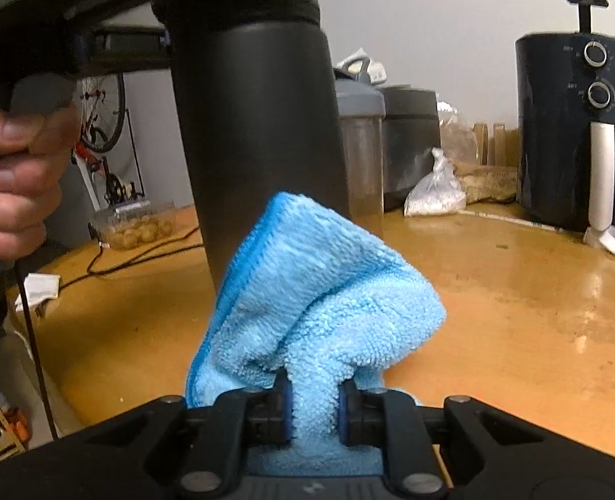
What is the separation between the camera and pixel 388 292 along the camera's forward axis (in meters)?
0.123

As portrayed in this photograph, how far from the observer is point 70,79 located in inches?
5.25

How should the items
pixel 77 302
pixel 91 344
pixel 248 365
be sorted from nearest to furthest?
pixel 248 365 → pixel 91 344 → pixel 77 302

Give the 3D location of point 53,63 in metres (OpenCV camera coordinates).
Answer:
(-0.108, -0.082, 0.121)

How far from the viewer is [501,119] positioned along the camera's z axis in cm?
83.1

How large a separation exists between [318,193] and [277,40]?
0.067 meters

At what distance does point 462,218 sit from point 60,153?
0.535 metres

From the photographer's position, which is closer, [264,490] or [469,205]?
[264,490]

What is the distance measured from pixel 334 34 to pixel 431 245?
909mm

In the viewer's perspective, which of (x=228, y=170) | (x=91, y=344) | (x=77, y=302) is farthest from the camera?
(x=77, y=302)

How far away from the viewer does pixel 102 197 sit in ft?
6.511

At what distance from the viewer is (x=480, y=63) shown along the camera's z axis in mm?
816

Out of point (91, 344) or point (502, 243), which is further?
point (502, 243)

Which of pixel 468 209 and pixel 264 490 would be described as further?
pixel 468 209

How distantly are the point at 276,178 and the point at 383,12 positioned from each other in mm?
1045

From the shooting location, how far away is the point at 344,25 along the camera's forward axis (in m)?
1.016

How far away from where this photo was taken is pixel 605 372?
178 mm

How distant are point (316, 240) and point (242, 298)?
0.029 metres

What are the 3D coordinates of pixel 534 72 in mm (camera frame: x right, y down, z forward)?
(321, -261, 428)

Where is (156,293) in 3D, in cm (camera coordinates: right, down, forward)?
(-16.4, 4.5, 38.6)

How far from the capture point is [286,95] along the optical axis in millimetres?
139

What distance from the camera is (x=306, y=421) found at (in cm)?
10.1

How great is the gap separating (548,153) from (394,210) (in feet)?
0.898
